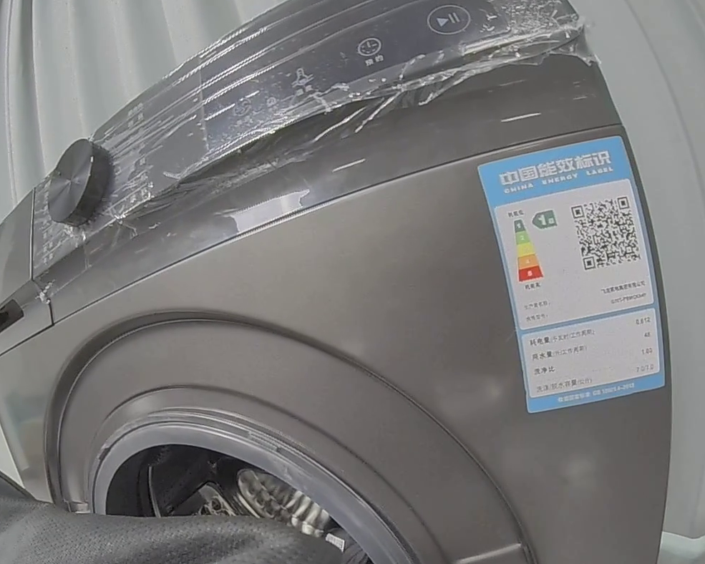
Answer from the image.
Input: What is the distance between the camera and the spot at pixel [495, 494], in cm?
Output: 16.3 cm
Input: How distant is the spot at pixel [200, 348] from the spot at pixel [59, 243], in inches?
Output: 5.5 in
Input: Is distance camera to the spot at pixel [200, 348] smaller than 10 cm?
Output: no
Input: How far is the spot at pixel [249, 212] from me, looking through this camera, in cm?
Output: 18.7 cm
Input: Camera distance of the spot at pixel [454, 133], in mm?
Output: 161 mm
